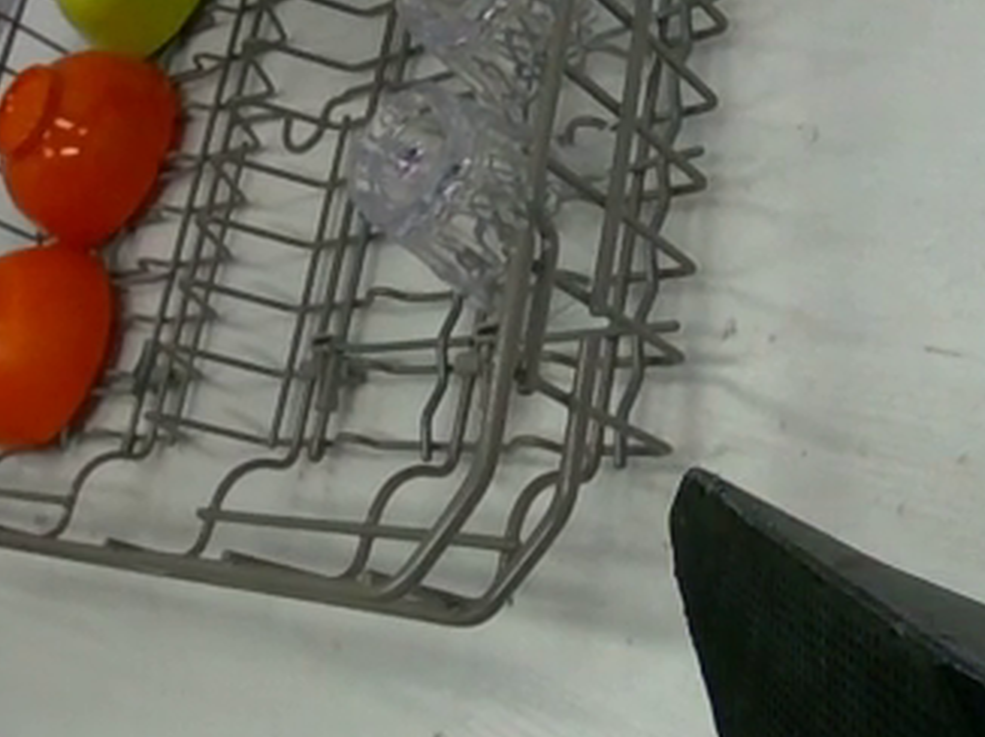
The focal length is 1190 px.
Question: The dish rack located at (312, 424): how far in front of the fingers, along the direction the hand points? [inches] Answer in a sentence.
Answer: For the fingertips to be even with the dish rack, the arm must advance 7.2 in.

